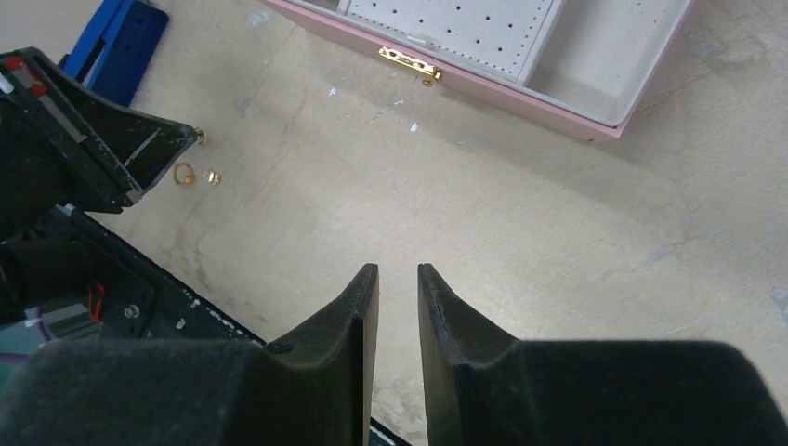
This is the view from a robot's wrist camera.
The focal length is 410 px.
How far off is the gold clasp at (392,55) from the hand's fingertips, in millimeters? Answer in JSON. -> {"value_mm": 131}
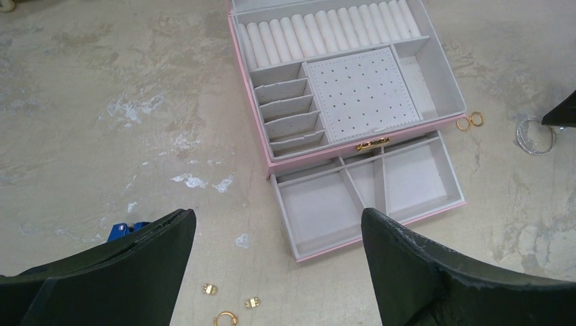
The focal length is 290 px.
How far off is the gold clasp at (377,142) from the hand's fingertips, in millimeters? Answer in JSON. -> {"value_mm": 197}
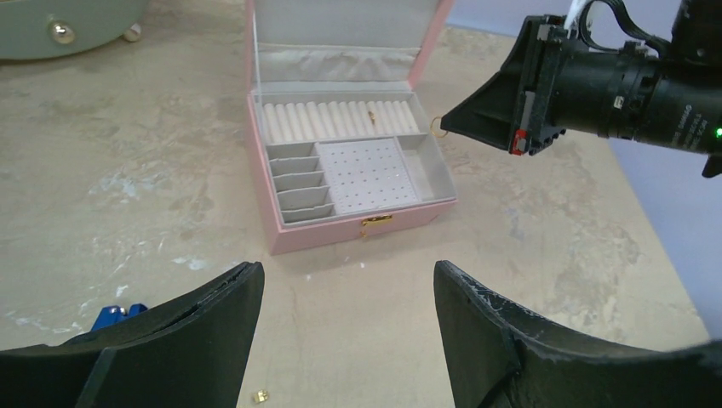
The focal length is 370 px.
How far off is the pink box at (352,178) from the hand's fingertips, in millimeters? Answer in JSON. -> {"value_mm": 283}
